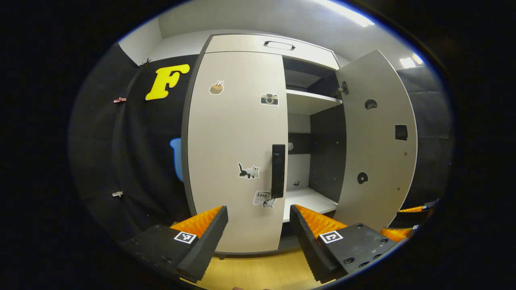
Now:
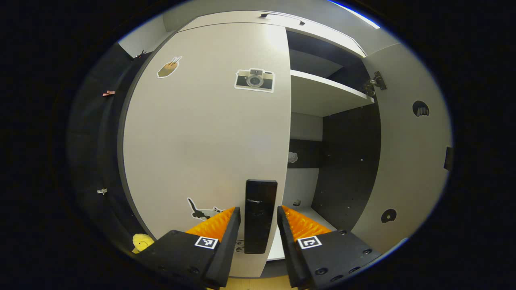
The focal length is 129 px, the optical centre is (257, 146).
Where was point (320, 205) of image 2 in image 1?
[314, 183]
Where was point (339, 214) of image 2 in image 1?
[329, 185]
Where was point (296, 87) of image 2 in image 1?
[290, 100]
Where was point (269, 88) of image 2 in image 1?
[276, 104]
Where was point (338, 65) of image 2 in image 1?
[318, 77]
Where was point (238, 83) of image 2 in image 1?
[261, 102]
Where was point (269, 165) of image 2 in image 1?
[279, 140]
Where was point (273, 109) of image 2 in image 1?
[279, 114]
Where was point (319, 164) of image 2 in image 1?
[310, 151]
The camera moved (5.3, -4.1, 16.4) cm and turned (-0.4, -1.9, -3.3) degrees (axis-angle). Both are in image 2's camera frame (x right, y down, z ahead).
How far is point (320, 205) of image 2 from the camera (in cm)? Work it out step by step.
Match in image 1: (314, 183)
Lens distortion: too large to triangulate
Estimated depth ≈ 41.8 cm
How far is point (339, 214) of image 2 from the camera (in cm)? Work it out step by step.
Match in image 1: (329, 185)
Lens distortion: too large to triangulate
Estimated depth ≈ 29.1 cm
